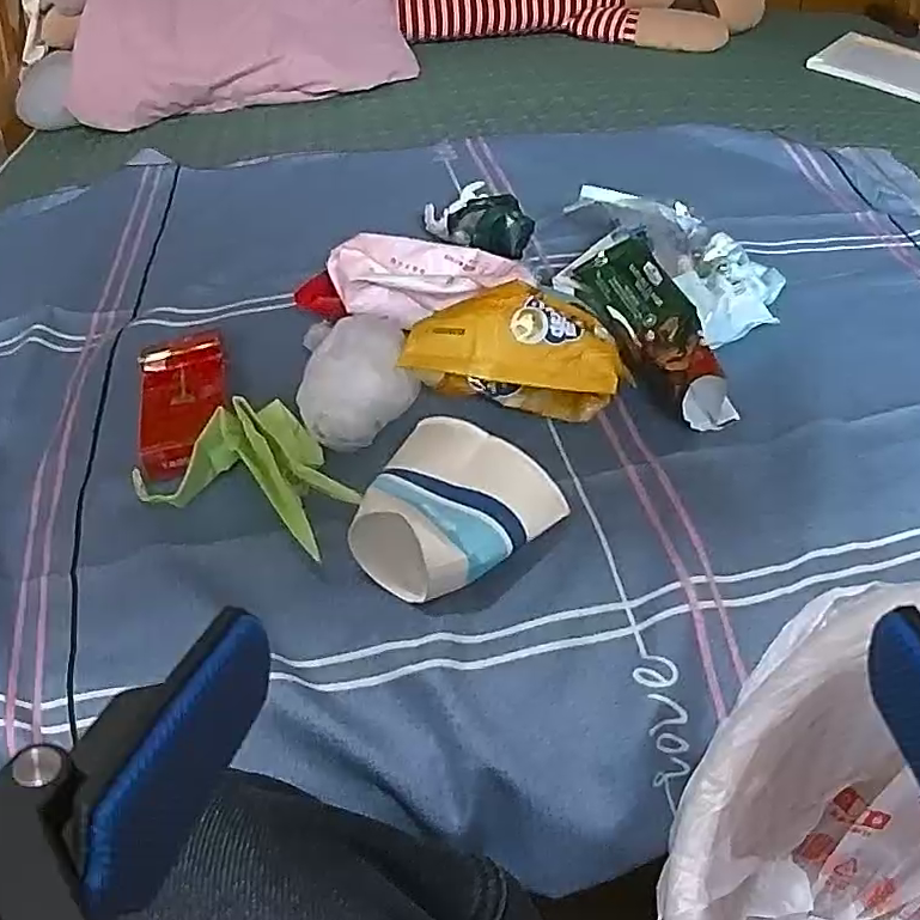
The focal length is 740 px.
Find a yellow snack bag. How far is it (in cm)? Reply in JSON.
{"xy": [519, 355], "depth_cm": 37.6}
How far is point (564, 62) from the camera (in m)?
1.00
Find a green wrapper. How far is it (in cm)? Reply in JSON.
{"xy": [651, 320], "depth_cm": 44.7}
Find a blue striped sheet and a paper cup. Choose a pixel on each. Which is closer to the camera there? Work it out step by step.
Blue striped sheet: pixel (836, 403), depth: about 45.1 cm
Paper cup: pixel (454, 525), depth: about 32.8 cm
Comparison: 32.8 < 45.1
Answer: paper cup
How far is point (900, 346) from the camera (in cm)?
50.3
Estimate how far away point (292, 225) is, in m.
0.59
